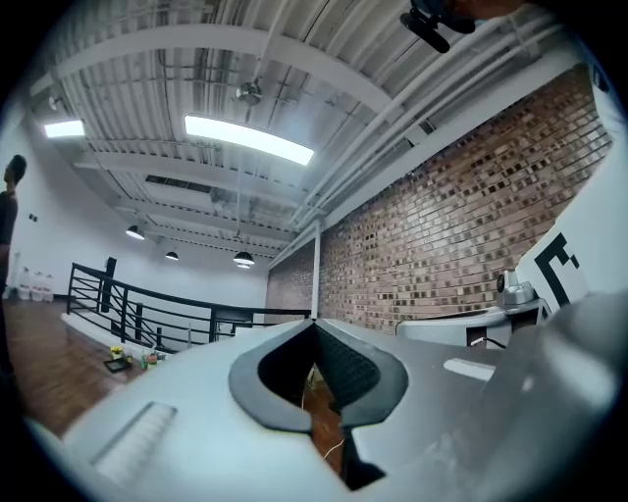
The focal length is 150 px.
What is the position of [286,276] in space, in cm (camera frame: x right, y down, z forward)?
(-88.4, 92.6, 460.4)

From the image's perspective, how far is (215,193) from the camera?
7.935 ft

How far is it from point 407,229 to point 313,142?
1555 millimetres

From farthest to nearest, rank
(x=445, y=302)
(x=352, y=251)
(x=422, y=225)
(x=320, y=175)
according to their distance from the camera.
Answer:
(x=320, y=175)
(x=352, y=251)
(x=422, y=225)
(x=445, y=302)

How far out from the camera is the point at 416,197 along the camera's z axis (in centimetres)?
118.6

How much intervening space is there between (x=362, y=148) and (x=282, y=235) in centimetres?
319.3

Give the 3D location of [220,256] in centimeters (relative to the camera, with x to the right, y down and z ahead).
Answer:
(-396.5, 40.4, 567.7)

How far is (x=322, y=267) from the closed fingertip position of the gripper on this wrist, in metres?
2.491

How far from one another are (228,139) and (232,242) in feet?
16.645

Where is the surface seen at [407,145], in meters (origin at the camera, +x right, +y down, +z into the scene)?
(1.089, -1.180, 1.354)

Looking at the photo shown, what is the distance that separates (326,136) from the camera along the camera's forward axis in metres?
1.606

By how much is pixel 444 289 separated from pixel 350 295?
107.9 centimetres

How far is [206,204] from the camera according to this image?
7.941ft

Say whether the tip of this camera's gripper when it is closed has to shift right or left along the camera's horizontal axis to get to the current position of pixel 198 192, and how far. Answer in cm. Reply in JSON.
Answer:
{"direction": "left", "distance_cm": 199.9}

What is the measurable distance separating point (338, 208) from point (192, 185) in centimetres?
260.2

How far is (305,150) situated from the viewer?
117.8cm

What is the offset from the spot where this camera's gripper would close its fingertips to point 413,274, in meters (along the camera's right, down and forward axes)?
(0.838, 0.178, 1.002)

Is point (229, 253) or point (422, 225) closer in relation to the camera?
point (422, 225)

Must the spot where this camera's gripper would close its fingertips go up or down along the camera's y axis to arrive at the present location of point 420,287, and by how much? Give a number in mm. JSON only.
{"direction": "down", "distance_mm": 279}

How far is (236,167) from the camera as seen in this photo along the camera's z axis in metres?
2.059

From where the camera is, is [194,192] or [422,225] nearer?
[422,225]

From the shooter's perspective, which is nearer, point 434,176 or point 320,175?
point 434,176

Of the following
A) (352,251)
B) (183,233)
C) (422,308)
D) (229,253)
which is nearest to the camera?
(422,308)

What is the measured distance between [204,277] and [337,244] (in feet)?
18.831

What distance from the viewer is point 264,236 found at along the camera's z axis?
13.278 ft

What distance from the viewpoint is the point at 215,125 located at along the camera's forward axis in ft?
2.876

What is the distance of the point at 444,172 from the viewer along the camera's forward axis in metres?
0.937
